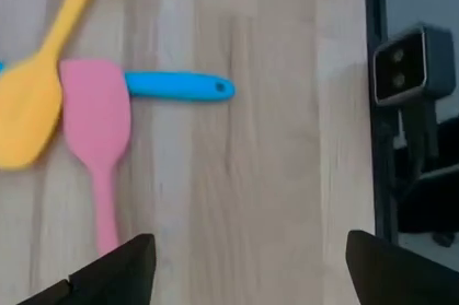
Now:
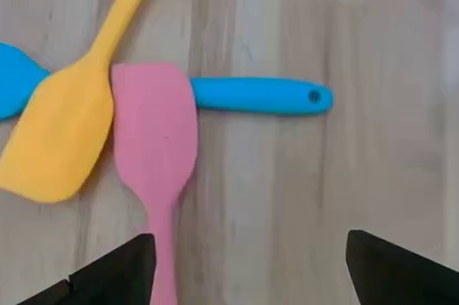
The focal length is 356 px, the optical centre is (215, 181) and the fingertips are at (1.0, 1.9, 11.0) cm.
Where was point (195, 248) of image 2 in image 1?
[131, 204]
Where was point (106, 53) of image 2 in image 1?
[56, 50]
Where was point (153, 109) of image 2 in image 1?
[95, 95]
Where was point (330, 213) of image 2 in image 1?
[236, 178]
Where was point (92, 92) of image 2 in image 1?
[44, 81]
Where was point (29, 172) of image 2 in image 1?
out of view
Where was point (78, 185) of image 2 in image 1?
[34, 154]
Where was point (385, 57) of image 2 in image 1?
[273, 58]
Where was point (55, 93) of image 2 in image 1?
[13, 82]
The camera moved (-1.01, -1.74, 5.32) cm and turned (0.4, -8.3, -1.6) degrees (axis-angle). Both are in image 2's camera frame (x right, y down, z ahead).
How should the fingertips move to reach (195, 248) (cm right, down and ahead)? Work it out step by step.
Same point in image 1: (131, 204)
Lens distortion: small
With the camera's turn undone = (131, 204) rotated by (-0.4, 8.3, 1.6) degrees = (183, 204)
Parallax in y = 204 - 248 = -44 px
Pixels from centre = 204 - 181 = 23 px
Depth = (focal length × move down - pixels from centre × move ahead) / parallax = (356 × (-1.74) - 23 × 5.32) / (-44) = (-619.44 - 122.36) / (-44) = -741.8 / (-44) = 16.9 cm
Right of the camera = (x - centre x) × depth / focal length = (195 - 215) × 16.9 / 356 = -0.9 cm
Down from the camera = (y - centre y) × depth / focal length = (248 - 181) × 16.9 / 356 = 3.2 cm
From the fingertips = (right, down, depth) - fingertips = (-0.9, 3.2, 16.9) - (1.0, 1.9, 11.0) = (-1.9, 1.3, 5.9) cm
Would closing now pinch that exact spot? no
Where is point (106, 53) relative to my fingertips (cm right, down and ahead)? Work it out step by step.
Same point in image 1: (56, 50)
Lens distortion: small, but the parallax is too slight for a reliable depth
Estimated depth ≈ 16.4 cm
Right of the camera = (x - centre x) × depth / focal length = (106 - 215) × 16.4 / 356 = -5.0 cm
Down from the camera = (y - centre y) × depth / focal length = (53 - 181) × 16.4 / 356 = -5.9 cm
From the fingertips = (right, down, depth) - fingertips = (-5.0, -5.9, 16.4) - (1.0, 1.9, 11.0) = (-6.0, -7.8, 5.4) cm
Would closing now pinch that exact spot? no
